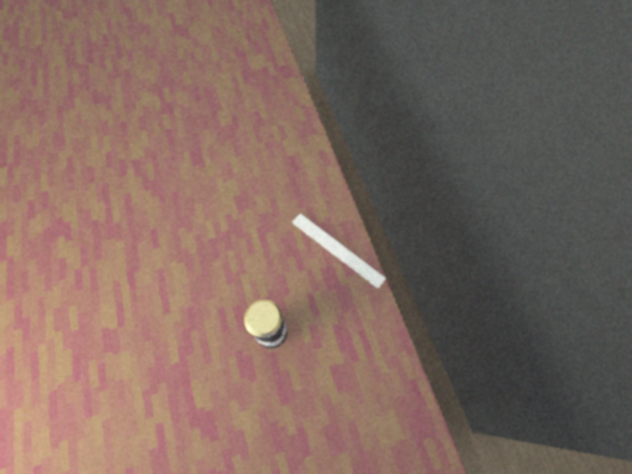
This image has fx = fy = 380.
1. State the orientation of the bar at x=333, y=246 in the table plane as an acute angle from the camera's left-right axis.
~40°.
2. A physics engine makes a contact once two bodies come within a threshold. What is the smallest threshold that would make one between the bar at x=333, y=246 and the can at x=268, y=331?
~15.6 centimeters.
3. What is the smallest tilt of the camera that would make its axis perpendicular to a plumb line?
~66°.
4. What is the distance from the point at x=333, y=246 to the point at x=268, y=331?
~24.3 centimeters.
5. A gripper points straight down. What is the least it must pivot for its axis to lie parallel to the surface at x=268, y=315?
~90°.
